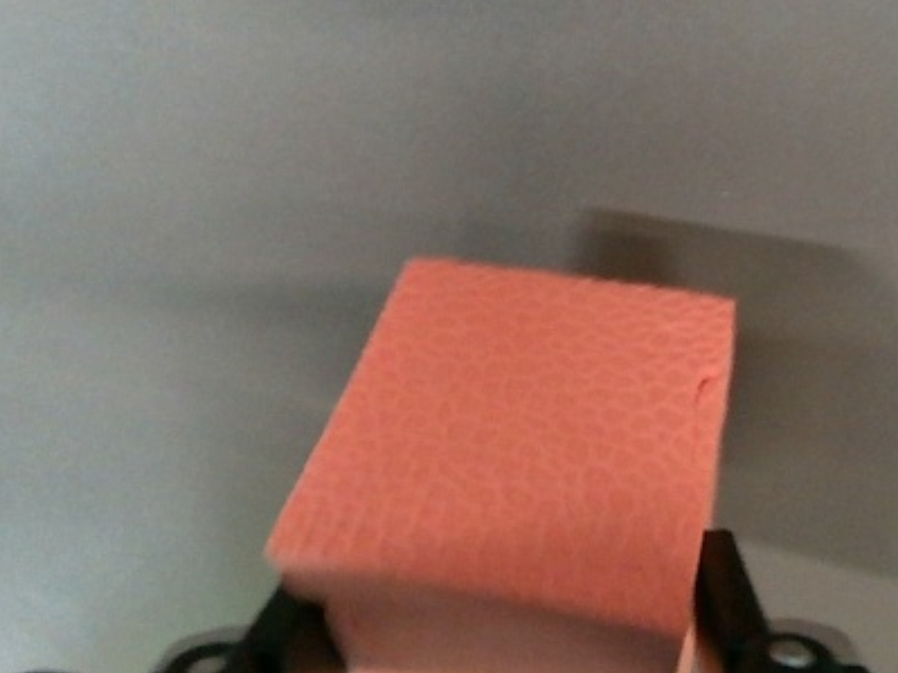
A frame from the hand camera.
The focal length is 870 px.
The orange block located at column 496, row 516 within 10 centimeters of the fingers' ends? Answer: yes
